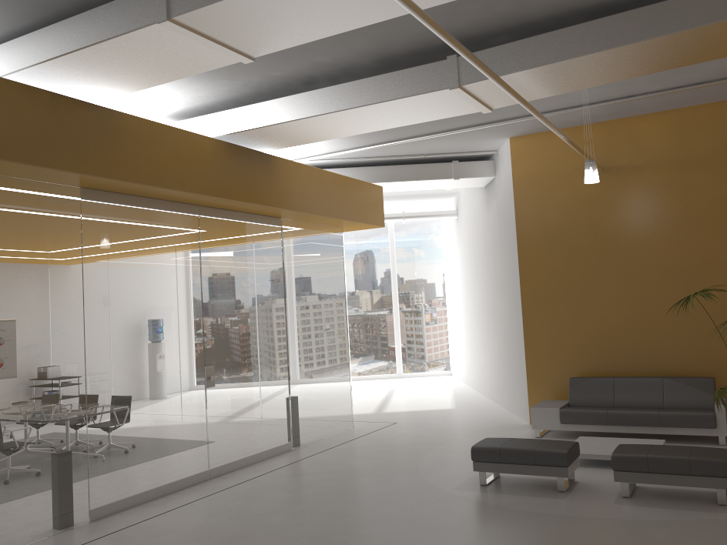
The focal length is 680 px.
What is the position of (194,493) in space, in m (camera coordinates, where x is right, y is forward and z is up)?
(-1.86, 7.52, -2.42)

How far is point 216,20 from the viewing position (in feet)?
16.5

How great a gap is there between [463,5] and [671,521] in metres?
4.73

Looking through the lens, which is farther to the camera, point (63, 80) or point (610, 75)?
point (610, 75)

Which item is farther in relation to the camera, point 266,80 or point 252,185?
point 252,185

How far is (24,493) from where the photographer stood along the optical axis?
6041 millimetres

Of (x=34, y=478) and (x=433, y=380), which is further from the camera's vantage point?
(x=433, y=380)

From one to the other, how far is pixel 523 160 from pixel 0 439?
8.09m

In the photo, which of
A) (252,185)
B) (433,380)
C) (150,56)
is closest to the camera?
(150,56)

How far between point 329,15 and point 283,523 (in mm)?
4400

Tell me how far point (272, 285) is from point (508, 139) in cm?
449

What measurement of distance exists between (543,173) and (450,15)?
495cm

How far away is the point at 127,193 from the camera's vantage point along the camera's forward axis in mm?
7274

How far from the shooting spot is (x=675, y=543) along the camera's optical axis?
5235mm

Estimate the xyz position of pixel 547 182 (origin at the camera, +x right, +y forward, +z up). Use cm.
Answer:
(284, 1053, 140)

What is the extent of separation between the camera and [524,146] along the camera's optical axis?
10726mm

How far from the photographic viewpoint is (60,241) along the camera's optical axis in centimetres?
655

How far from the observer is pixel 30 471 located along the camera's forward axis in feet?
20.0

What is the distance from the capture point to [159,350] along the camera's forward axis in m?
7.58

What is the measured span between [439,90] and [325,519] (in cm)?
423

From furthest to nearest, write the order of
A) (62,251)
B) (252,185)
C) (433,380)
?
(433,380) → (252,185) → (62,251)

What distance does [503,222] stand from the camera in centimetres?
1160

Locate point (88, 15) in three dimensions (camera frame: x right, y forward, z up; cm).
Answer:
(-219, 539, 204)
